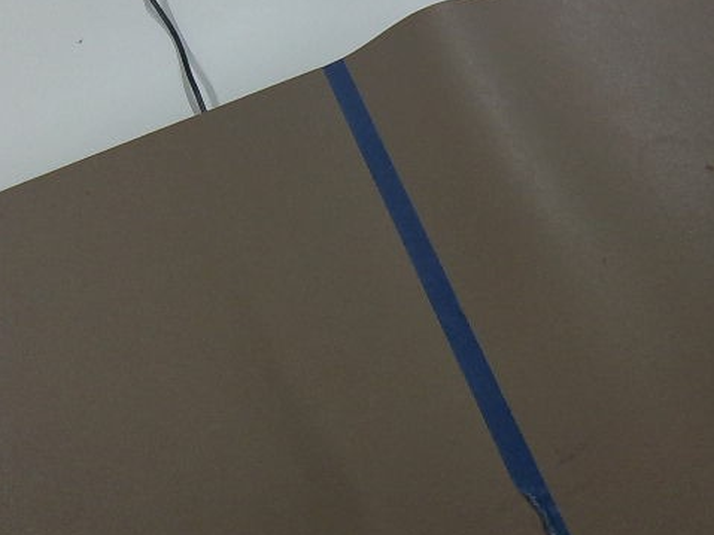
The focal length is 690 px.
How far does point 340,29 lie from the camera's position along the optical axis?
1.472 ft

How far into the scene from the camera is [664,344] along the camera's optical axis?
0.827 feet

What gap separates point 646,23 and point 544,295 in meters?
0.138

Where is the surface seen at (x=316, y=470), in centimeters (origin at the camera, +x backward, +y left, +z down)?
(-25.5, 1.5, 7.4)

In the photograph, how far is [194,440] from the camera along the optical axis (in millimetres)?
265

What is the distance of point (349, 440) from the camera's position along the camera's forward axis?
25.7 cm

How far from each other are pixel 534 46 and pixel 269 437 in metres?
0.201

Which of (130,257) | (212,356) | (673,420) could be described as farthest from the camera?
(130,257)

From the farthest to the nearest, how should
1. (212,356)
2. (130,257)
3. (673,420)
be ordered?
(130,257), (212,356), (673,420)

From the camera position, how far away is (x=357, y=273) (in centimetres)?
27.9

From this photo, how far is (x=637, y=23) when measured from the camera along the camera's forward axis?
30.3cm

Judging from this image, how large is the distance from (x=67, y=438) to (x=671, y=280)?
0.239 metres

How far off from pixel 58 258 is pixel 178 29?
22.6 centimetres

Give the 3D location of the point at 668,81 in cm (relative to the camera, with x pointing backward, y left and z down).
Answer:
(-29.1, -13.4, -8.0)

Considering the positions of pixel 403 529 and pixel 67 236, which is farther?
pixel 67 236

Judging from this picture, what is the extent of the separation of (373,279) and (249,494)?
9.2 centimetres

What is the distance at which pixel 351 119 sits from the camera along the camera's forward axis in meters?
0.303

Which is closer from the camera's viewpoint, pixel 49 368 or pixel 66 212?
pixel 49 368

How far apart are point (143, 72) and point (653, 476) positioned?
38.1cm

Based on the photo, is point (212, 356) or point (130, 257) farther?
point (130, 257)

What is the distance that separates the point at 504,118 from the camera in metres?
0.293

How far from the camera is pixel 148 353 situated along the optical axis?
28.0 centimetres

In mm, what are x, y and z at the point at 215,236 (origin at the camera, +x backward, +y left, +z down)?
(-293, 59, -13)
